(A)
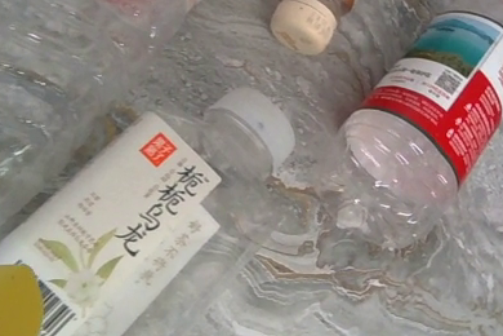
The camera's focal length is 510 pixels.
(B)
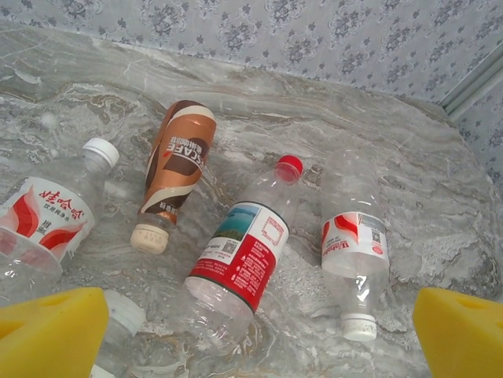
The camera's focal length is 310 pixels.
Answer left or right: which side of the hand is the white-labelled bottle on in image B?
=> right
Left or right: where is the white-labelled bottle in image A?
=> right
